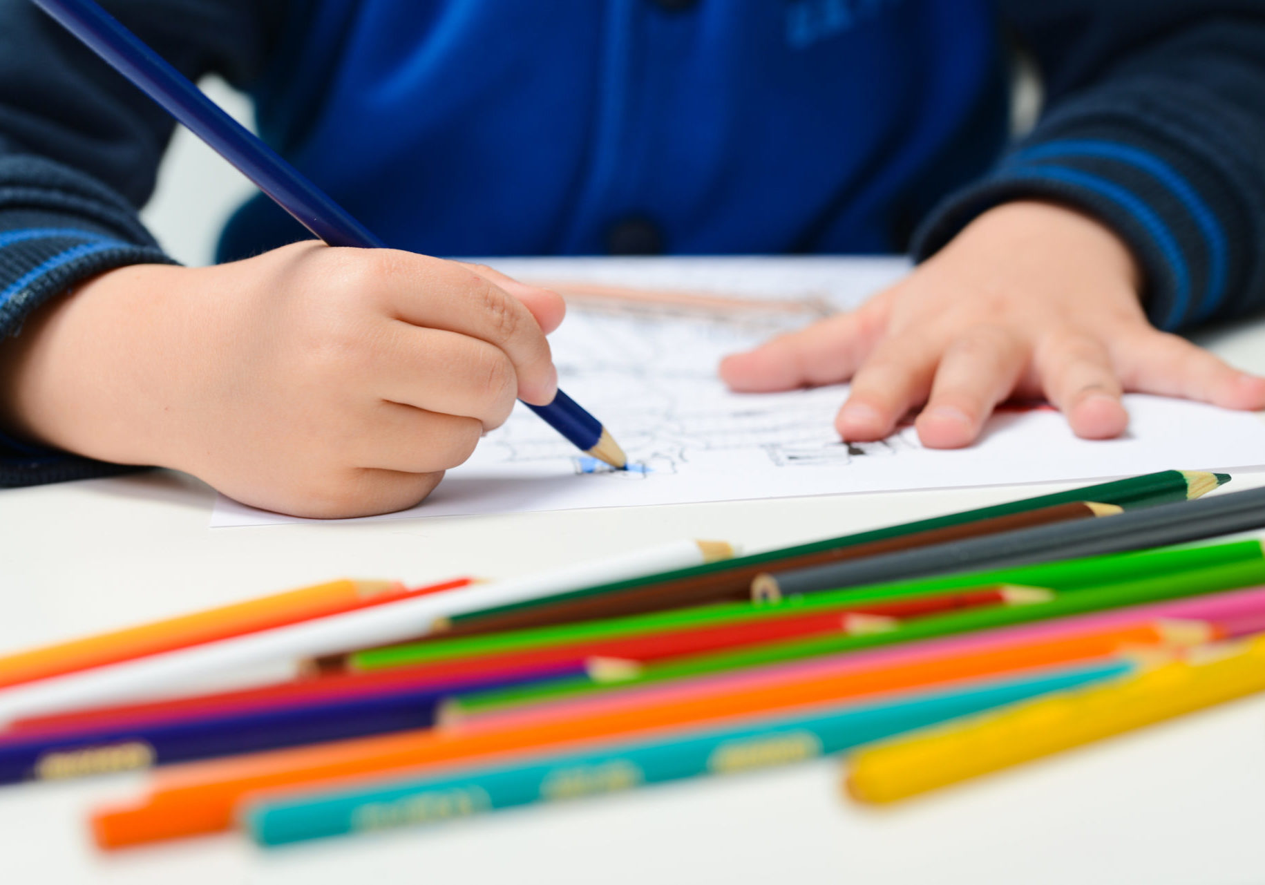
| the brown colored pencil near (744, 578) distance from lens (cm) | 26 |
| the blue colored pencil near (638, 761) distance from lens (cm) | 22 |
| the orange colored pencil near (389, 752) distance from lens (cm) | 22 |
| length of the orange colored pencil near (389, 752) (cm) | 16 |
